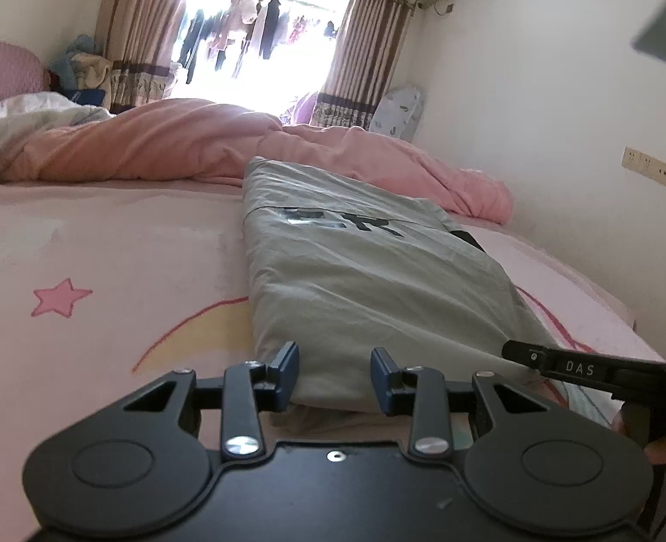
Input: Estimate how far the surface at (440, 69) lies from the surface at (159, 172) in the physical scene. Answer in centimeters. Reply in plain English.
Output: The segment joining the surface at (159, 172) and the surface at (440, 69) has a length of 231.3cm.
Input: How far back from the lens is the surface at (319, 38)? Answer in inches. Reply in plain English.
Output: From the lens, the surface at (319, 38) is about 99.1in away.
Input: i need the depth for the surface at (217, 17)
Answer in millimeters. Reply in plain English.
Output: The range from the camera to the surface at (217, 17) is 2204mm.
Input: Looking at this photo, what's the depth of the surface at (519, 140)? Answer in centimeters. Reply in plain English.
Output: The surface at (519, 140) appears at a camera distance of 142.8cm.
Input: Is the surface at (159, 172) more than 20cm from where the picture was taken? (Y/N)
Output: Y
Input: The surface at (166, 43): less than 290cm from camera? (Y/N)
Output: Y
